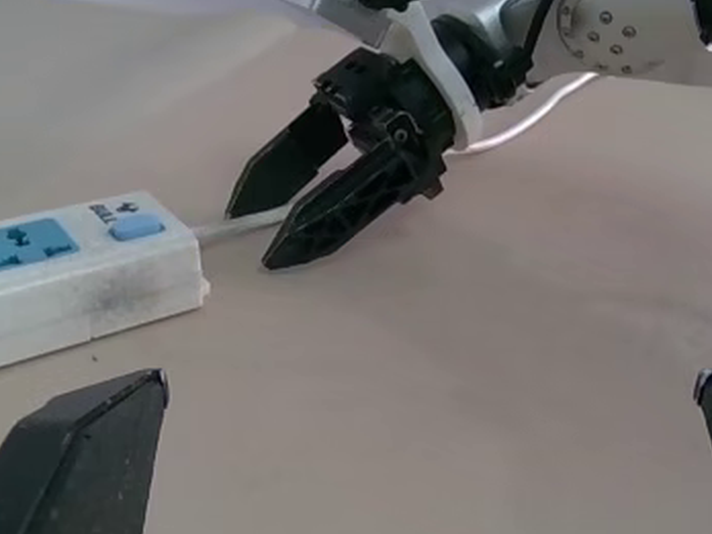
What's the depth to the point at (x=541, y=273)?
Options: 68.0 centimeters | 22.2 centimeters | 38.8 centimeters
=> 38.8 centimeters
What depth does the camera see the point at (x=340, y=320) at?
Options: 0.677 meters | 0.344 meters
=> 0.344 meters
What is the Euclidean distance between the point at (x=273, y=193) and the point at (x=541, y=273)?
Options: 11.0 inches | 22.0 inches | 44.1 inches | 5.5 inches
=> 5.5 inches
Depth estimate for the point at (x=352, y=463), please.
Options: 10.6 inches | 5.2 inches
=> 10.6 inches
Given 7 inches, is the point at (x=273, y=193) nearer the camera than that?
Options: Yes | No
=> No
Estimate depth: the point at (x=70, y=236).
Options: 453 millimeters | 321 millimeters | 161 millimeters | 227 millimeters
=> 321 millimeters
